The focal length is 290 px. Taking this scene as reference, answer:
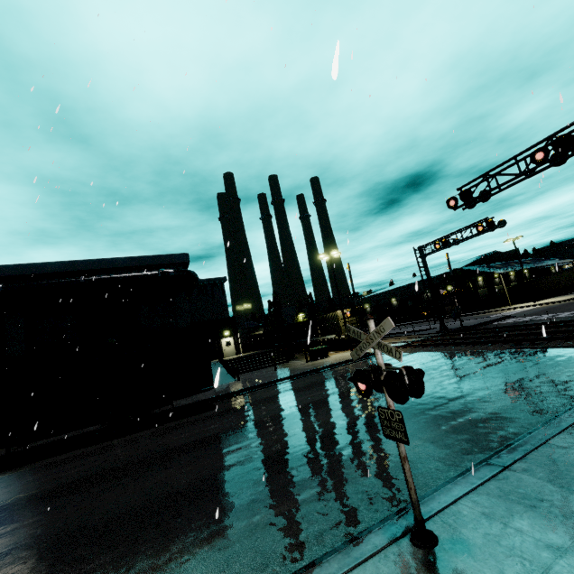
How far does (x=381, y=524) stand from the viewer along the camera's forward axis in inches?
172

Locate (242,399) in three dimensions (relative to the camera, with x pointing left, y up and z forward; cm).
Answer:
(260, -655, 1666)

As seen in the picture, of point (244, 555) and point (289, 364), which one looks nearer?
point (244, 555)

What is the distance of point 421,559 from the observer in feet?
11.2

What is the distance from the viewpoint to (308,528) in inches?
186

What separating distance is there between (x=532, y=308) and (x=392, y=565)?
4535cm

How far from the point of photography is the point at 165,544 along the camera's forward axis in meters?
5.06

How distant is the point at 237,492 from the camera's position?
6.34 meters

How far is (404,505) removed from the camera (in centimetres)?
469

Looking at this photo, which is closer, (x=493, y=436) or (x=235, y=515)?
(x=235, y=515)

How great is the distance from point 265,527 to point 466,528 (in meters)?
3.13

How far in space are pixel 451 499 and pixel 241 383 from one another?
61.2 ft

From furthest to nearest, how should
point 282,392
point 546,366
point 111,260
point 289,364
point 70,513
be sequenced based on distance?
point 289,364 > point 111,260 > point 282,392 > point 546,366 > point 70,513

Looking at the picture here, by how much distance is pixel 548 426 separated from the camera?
584cm

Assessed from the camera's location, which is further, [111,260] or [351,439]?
[111,260]

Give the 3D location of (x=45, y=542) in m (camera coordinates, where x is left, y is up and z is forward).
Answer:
(4.95, -5.26, 5.90)

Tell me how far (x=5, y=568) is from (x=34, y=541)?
2.32ft

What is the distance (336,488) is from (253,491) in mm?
1843

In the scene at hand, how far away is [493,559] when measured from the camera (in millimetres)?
3220

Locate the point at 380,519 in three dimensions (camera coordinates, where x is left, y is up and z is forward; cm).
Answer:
(-148, -372, 460)

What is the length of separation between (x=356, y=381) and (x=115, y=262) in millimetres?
21533

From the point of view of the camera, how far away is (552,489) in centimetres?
410

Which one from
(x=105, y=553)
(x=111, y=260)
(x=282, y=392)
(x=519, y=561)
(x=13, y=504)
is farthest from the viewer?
(x=111, y=260)
